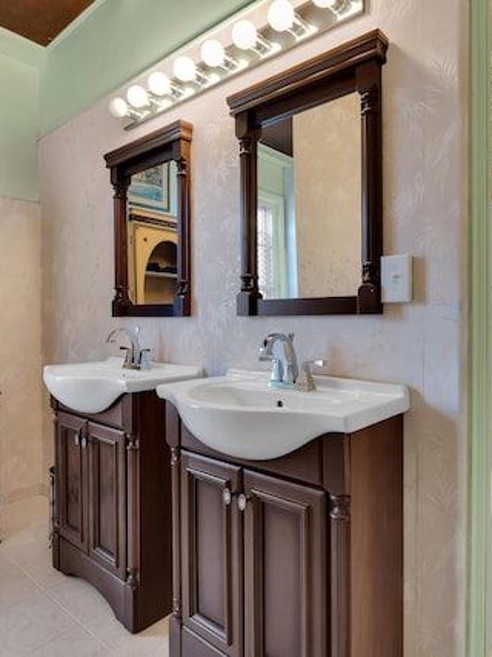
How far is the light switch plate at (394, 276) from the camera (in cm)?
126.3
